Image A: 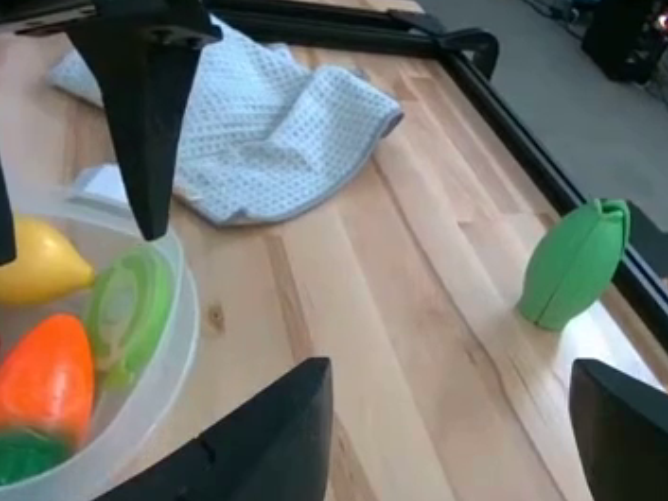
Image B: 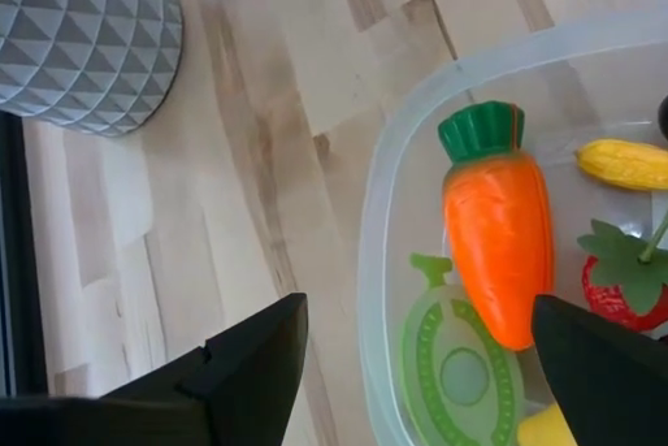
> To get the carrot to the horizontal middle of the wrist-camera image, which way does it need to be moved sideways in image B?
left
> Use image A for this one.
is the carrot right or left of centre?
left
